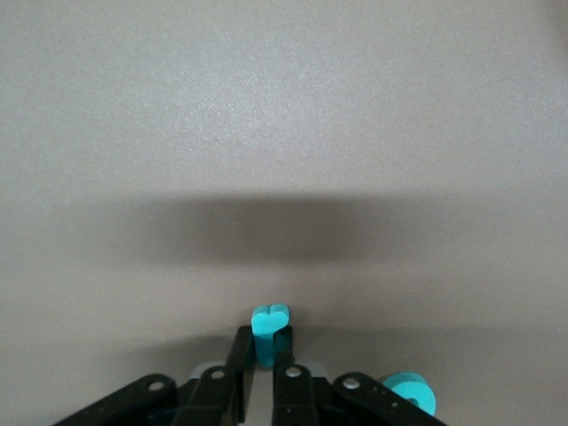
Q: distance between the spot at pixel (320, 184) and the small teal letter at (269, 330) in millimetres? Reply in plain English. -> About 68mm, straight-line.
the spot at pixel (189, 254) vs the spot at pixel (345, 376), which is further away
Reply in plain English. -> The spot at pixel (189, 254) is deeper.
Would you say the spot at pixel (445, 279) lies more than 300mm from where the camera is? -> no
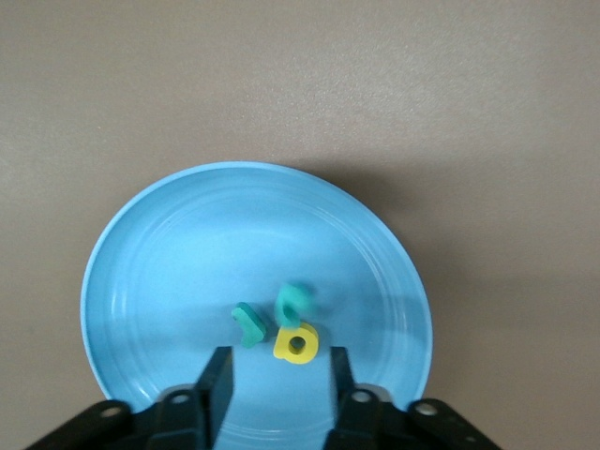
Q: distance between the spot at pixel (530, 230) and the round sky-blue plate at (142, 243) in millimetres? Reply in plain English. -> About 217mm, straight-line.
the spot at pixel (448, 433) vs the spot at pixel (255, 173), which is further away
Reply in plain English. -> The spot at pixel (255, 173) is deeper.
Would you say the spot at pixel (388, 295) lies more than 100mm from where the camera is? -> yes
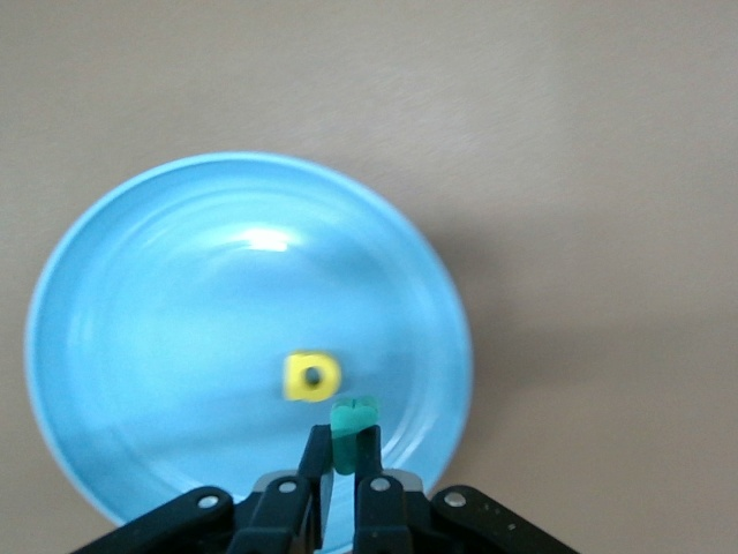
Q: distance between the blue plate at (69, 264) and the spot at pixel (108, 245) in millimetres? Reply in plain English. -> About 18mm, straight-line.
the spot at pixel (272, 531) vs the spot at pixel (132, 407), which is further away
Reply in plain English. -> The spot at pixel (132, 407) is deeper.
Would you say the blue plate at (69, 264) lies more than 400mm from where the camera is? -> no
